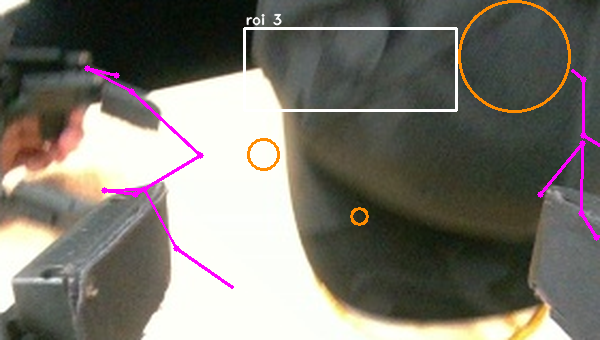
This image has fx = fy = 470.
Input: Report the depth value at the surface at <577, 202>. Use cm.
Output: around 8.3 centimeters
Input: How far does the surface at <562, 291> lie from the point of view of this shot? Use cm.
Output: around 8.5 centimeters
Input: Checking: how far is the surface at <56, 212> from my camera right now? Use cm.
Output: around 23.3 centimeters
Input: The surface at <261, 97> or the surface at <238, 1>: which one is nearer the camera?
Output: the surface at <261, 97>
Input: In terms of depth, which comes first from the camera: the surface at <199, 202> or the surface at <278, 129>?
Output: the surface at <199, 202>
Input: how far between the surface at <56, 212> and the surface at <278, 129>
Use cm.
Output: around 22.3 centimeters
